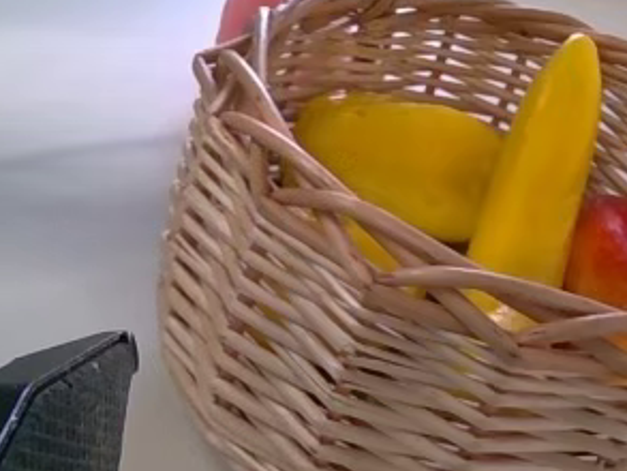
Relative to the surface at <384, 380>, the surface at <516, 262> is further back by 3.0 inches.
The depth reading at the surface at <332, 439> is 8.2 inches.
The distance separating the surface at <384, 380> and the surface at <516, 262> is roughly 3.7 inches.
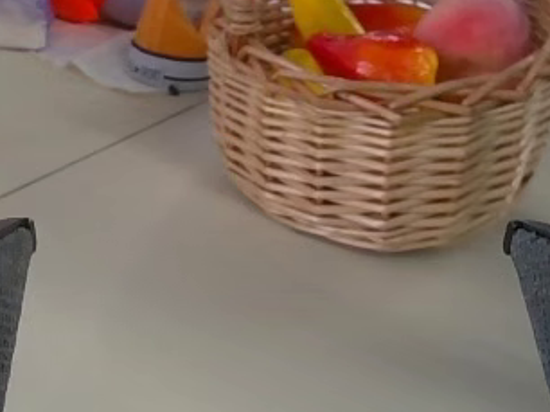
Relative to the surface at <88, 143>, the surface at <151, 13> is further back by 5.0 inches.
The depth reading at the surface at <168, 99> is 21.9 inches.
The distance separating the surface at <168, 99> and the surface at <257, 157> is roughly 7.6 inches.
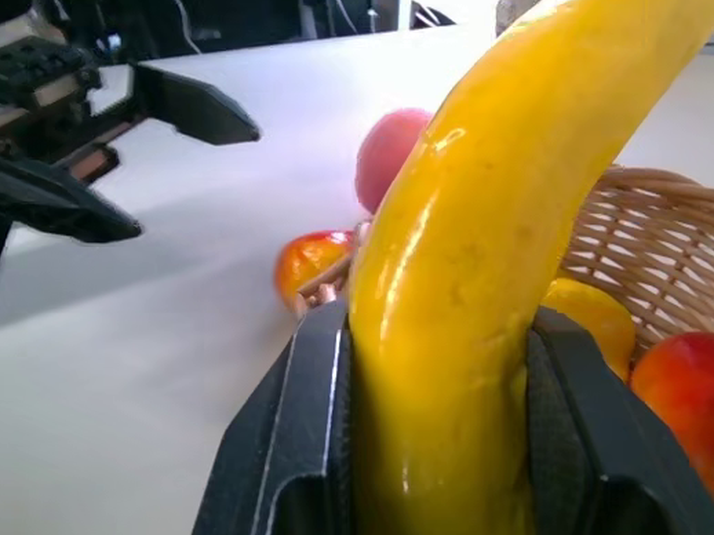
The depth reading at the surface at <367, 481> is 2.8 inches.
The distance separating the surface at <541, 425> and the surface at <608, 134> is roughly 1.8 inches.
